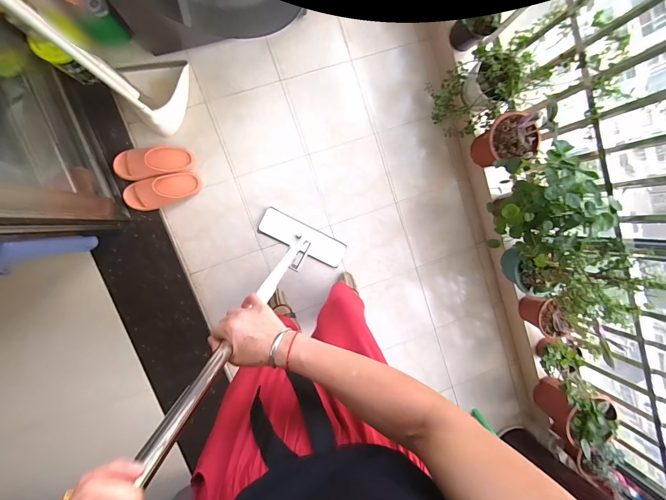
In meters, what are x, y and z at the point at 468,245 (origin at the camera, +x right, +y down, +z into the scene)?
(0.594, -0.021, 1.310)

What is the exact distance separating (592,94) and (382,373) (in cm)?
99.9

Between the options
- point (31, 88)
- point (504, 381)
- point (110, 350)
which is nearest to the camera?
point (31, 88)

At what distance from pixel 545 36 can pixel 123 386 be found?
6.113 ft

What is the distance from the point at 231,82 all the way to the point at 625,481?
2231 millimetres

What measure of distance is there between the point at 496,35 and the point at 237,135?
3.315 feet

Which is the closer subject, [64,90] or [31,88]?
[31,88]

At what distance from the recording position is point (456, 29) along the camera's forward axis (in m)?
1.066

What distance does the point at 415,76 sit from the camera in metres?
1.246

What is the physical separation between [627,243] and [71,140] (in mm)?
1797

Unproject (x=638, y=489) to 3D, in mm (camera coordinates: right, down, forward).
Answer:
(1219, 955, 1190)

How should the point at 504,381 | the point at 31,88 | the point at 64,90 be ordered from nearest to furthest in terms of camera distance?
the point at 31,88 → the point at 64,90 → the point at 504,381

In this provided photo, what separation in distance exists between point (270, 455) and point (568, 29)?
1.239 m

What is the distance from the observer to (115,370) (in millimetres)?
1138

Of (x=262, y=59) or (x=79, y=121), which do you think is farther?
(x=262, y=59)

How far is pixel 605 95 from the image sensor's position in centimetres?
80.7

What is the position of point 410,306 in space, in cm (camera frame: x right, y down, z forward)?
(33.8, 24.5, 129.6)

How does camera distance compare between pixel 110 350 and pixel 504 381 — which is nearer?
pixel 110 350

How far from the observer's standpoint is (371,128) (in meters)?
1.203

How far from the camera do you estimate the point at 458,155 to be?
1.246 m

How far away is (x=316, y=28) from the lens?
1.160 m

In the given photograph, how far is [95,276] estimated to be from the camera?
3.598 feet

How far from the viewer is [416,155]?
128.6cm
